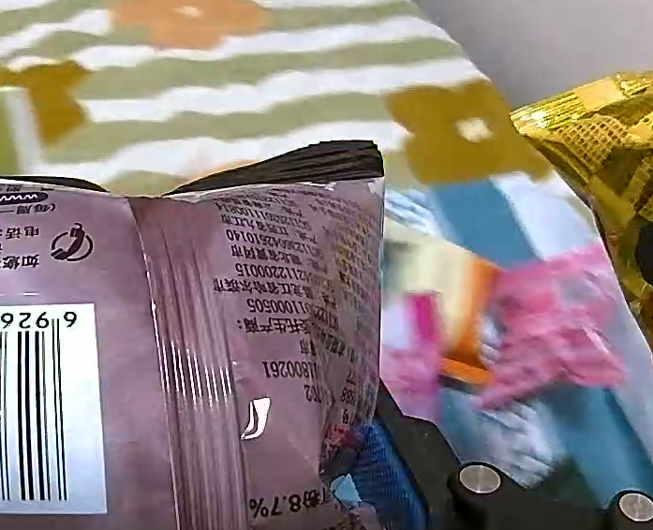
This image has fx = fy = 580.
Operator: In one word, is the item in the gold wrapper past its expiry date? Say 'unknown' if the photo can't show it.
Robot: Unknown
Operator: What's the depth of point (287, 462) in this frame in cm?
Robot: ~7.4cm
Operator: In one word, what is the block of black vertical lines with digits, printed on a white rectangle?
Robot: Barcode
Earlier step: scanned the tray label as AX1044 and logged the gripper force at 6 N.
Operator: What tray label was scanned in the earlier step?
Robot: The label was AX1044.
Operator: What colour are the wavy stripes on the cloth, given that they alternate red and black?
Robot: They're green and white, not red and black.
